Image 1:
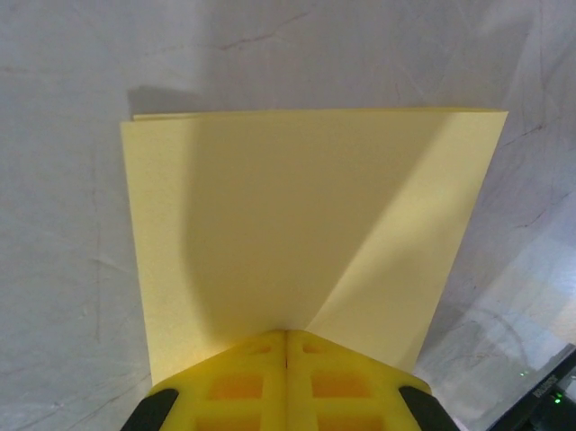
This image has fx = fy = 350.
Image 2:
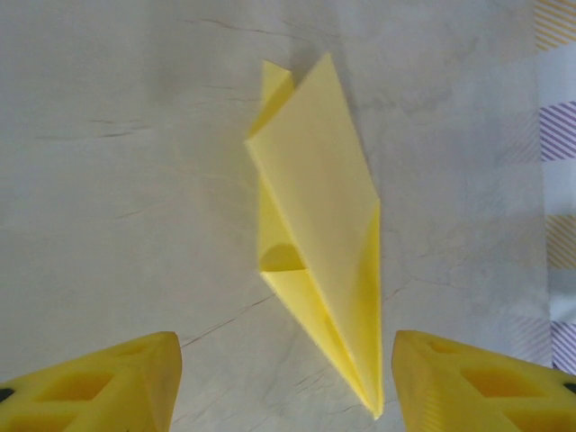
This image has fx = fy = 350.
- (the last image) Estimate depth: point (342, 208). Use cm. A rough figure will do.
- 17 centimeters
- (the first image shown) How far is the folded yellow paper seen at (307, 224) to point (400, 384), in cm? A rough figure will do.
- 4 centimeters
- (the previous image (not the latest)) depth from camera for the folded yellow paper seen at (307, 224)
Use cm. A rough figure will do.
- 8 centimeters
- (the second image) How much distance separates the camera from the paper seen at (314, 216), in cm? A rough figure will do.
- 15 centimeters
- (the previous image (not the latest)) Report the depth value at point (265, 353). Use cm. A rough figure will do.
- 8 centimeters
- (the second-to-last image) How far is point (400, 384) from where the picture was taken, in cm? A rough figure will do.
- 6 centimeters
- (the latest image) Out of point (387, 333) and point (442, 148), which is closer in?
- point (387, 333)
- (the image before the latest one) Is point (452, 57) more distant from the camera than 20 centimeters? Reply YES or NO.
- NO
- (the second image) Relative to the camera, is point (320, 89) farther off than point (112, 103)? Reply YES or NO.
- YES
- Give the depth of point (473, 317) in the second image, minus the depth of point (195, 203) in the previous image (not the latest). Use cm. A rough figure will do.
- 26 centimeters
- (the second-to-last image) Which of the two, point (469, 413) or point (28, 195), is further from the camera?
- point (469, 413)
